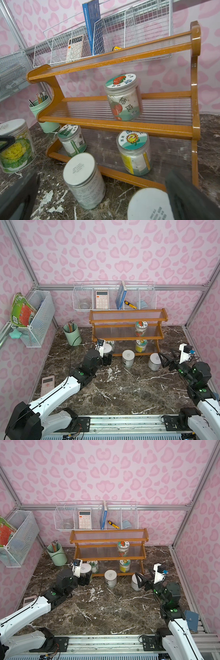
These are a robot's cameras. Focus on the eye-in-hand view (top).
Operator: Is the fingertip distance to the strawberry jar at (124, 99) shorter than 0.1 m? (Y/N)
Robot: N
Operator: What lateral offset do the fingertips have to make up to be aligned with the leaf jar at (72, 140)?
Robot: Lining my fingers up with the leaf jar at (72, 140) takes a sideways move of 0.10 m to the left.
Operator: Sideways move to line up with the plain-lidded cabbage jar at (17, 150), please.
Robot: The off-center distance of the plain-lidded cabbage jar at (17, 150) from the gripper centerline is 0.20 m to the left.
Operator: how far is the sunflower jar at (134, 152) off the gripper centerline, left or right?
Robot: The arm's lateral step to align the jaws with the sunflower jar at (134, 152) is 0.08 m to the right.
